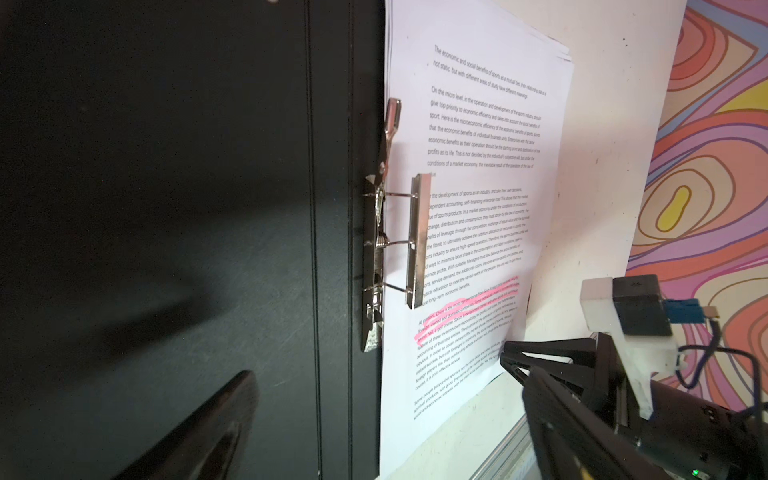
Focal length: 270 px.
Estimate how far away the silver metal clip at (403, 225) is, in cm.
14.6
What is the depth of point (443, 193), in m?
0.180
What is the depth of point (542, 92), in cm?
23.1
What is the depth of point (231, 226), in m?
0.108
